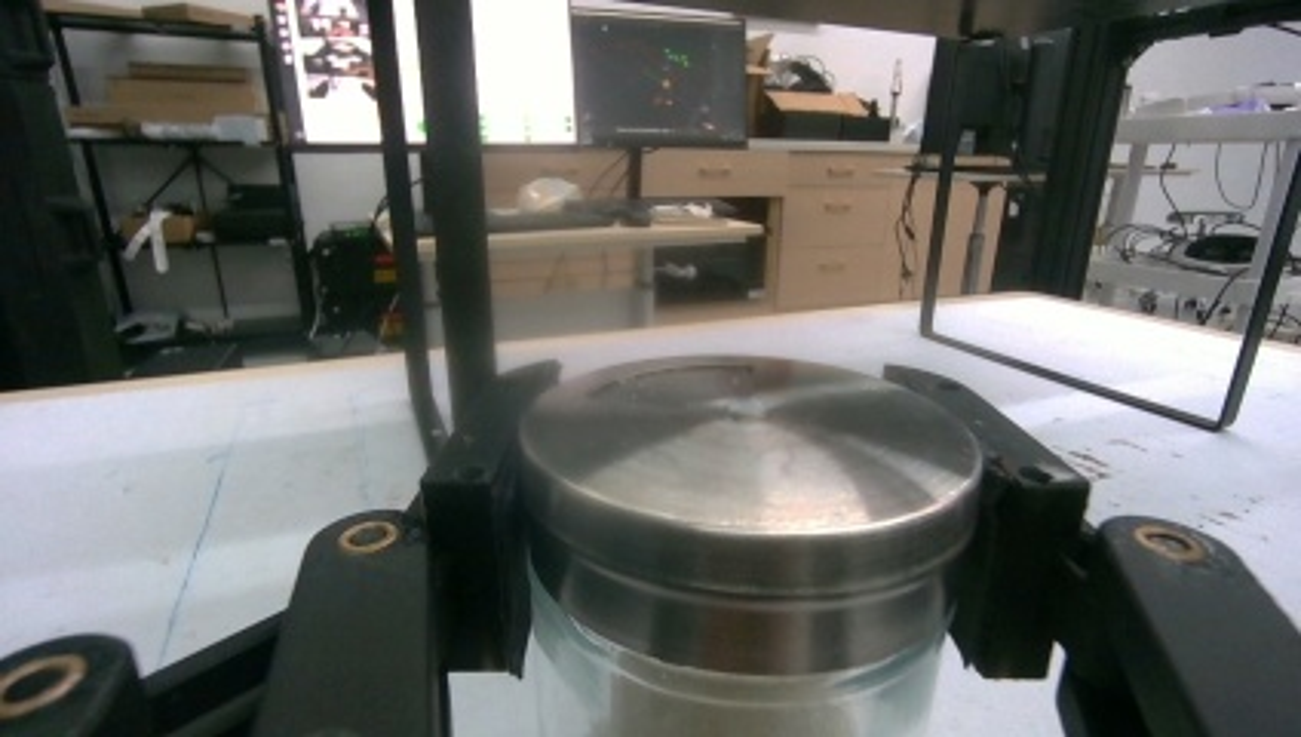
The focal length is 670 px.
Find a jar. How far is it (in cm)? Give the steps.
Position in the image: (753, 483)
Edges: (532, 546), (961, 546)
Size in pixels = 961 − 532 = 429 px
Physical size ≈ 4.7 cm
Distance from the camera = focal length × physical size / size in pixels = 670 × 4.7 / 429 = 7.3 cm
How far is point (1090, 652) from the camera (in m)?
0.067
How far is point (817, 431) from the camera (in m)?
0.085
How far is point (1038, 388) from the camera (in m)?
0.384
